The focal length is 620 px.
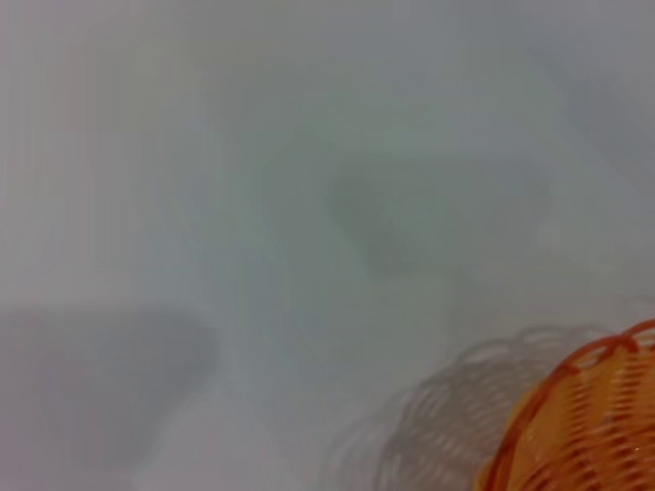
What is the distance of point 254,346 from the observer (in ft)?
0.723

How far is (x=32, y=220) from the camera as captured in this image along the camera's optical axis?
21.2 cm

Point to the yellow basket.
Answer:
(588,425)

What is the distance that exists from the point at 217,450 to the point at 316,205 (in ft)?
0.335

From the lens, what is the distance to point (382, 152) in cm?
27.5

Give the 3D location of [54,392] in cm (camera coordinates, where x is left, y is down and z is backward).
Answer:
(8.2, 4.4, -19.3)

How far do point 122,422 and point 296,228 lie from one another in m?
0.095

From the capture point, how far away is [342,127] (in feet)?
0.895

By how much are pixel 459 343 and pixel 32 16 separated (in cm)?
20.9

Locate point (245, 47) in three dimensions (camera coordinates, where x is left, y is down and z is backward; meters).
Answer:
(0.033, -0.087, -0.272)

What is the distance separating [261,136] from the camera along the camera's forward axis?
25.7 centimetres

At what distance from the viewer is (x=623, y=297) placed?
289 millimetres

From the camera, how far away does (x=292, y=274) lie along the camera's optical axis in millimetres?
237

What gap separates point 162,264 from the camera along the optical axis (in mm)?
221

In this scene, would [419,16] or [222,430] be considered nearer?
[222,430]

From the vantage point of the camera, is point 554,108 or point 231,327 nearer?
point 231,327

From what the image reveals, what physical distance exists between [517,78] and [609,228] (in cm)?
8.9
